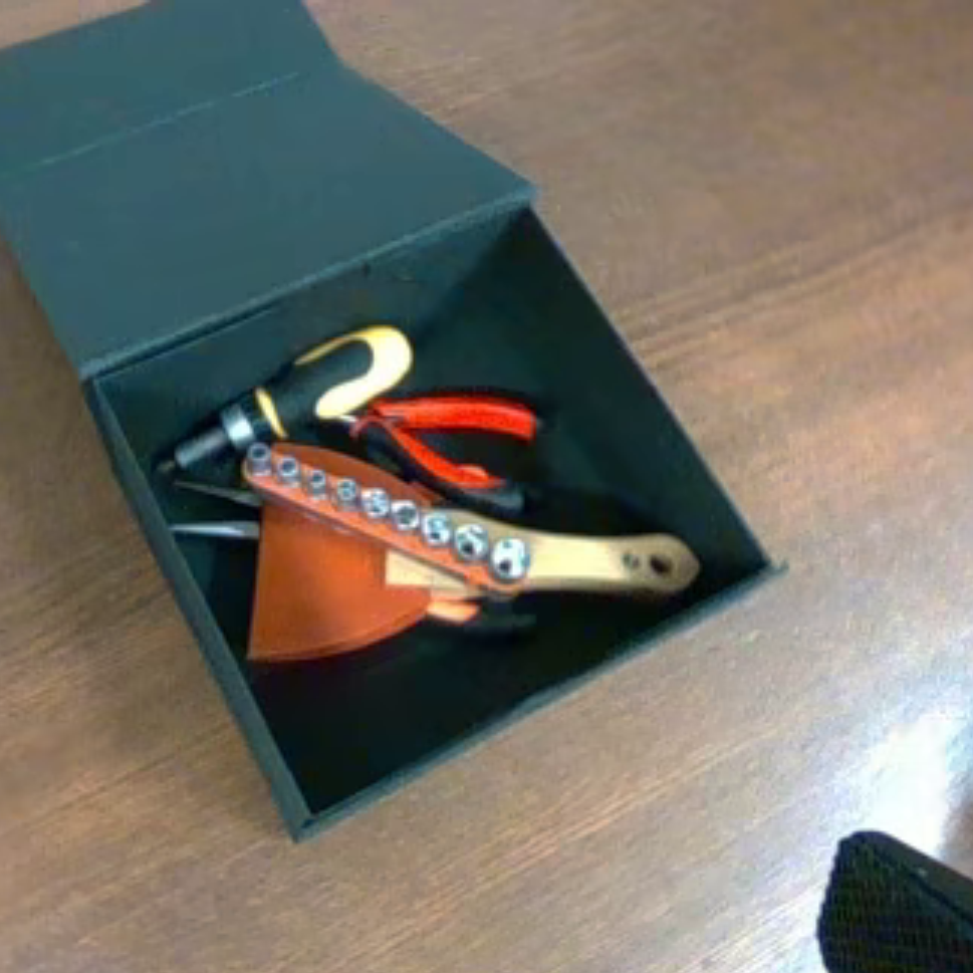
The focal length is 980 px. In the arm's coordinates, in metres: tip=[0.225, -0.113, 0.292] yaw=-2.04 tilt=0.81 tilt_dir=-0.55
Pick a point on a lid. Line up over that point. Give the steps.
Lid: at (197, 167)
Spot straight below the gripper: (293, 899)
Error right in the picture ≈ -0.057 m
Error up in the picture ≈ 0.321 m
Picture right, in the arm's axes = (cos(yaw), sin(yaw)) = (cos(-2.04), sin(-2.04)) = (-0.452, -0.892)
Picture up, in the arm's axes = (-sin(yaw), cos(yaw)) = (0.892, -0.452)
Move = error right × picture right + error up × picture up = -0.057 × (-0.452, -0.892) + 0.321 × (0.892, -0.452) = (0.312, -0.094) m
New position = tip + move = (0.225, -0.113) + (0.312, -0.094) = (0.537, -0.207) m
Length of the move = √(0.312² + (-0.094)²) = 0.326 m
Lined up before moving (within 0.02 m)? 0.326 ≥ 0.02, so no
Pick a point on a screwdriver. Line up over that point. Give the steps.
Screwdriver: at (356, 362)
Spot straight below the gripper: (293, 899)
Error right in the picture ≈ 0.018 m
Error up in the picture ≈ 0.212 m
Picture right, in the arm's axes = (cos(yaw), sin(yaw)) = (cos(-2.04), sin(-2.04)) = (-0.452, -0.892)
Picture up, in the arm's axes = (-sin(yaw), cos(yaw)) = (0.892, -0.452)
Move = error right × picture right + error up × picture up = 0.018 × (-0.452, -0.892) + 0.212 × (0.892, -0.452) = (0.181, -0.112) m
New position = tip + move = (0.225, -0.113) + (0.181, -0.112) = (0.406, -0.225) m
Length of the move = √(0.181² + (-0.112)²) = 0.213 m
Lined up before moving (within 0.02 m)? 0.213 ≥ 0.02, so no
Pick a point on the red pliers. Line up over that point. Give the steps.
Red pliers: at (459, 411)
Spot straight below the gripper: (293, 899)
Error right in the picture ≈ 0.067 m
Error up in the picture ≈ 0.207 m
Picture right, in the arm's axes = (cos(yaw), sin(yaw)) = (cos(-2.04), sin(-2.04)) = (-0.452, -0.892)
Picture up, in the arm's axes = (-sin(yaw), cos(yaw)) = (0.892, -0.452)
Move = error right × picture right + error up × picture up = 0.067 × (-0.452, -0.892) + 0.207 × (0.892, -0.452) = (0.154, -0.153) m
New position = tip + move = (0.225, -0.113) + (0.154, -0.153) = (0.379, -0.266) m
Length of the move = √(0.154² + (-0.153)²) = 0.217 m
Lined up before moving (within 0.02 m)? 0.217 ≥ 0.02, so no
